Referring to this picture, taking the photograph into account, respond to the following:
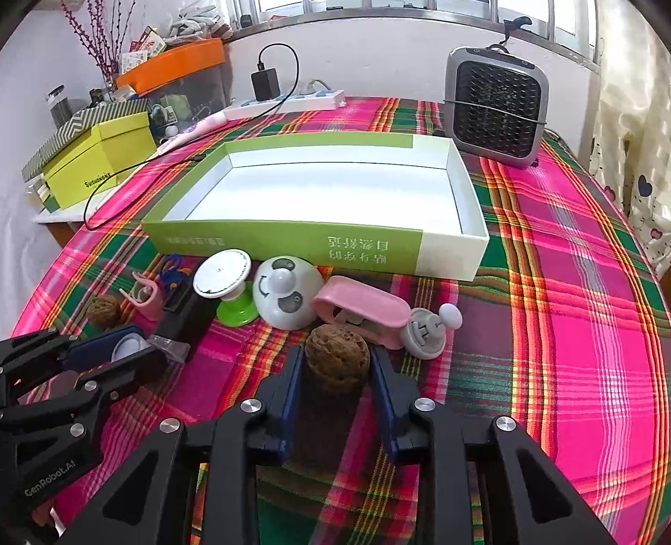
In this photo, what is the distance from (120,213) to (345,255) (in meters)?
0.324

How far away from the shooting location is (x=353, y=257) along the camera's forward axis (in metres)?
0.157

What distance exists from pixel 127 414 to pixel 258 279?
0.119 m

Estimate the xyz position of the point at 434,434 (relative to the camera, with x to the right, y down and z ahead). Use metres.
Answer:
(0.028, 0.045, 0.063)

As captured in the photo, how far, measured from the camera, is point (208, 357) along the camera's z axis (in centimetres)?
13.5

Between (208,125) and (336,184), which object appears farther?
(208,125)

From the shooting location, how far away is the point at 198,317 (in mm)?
141

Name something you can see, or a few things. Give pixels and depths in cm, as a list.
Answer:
- brown wrinkly walnut [336, 355]: 10.5 cm

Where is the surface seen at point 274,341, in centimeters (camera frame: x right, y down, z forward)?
(-3.3, 3.7, 14.0)

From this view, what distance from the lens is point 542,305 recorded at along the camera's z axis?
135 mm

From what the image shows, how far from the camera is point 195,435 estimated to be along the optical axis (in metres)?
0.064

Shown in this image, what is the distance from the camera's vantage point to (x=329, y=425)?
4.27 inches

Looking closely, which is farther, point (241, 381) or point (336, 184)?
point (336, 184)

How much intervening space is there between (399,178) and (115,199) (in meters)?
0.415

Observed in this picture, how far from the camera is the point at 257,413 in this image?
0.072 m

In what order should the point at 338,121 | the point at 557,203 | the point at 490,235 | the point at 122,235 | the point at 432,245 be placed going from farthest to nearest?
the point at 338,121 > the point at 122,235 > the point at 557,203 > the point at 490,235 > the point at 432,245

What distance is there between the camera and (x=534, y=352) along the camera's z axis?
4.60 inches

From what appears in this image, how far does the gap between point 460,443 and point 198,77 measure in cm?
74.2
